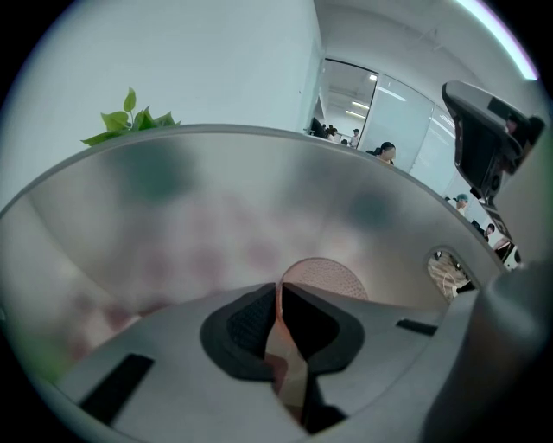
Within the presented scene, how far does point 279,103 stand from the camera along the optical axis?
715 mm

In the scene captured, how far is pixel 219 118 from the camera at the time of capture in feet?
1.244

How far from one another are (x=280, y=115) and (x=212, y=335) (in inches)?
45.41

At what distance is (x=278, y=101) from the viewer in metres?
0.694

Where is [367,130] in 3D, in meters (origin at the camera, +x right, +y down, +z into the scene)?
(1.448, -1.474, 1.550)

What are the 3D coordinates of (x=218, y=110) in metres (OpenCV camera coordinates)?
(-0.207, -0.404, 0.356)

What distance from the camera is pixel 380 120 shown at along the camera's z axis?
1.378 metres

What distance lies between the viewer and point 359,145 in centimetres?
174.5

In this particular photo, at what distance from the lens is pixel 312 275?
0.417 feet

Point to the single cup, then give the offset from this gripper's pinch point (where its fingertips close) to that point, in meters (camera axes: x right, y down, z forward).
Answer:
(326, 275), offset (0.045, 0.002, 0.018)

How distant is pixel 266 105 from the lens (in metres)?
0.603

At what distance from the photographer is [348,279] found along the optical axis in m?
0.127
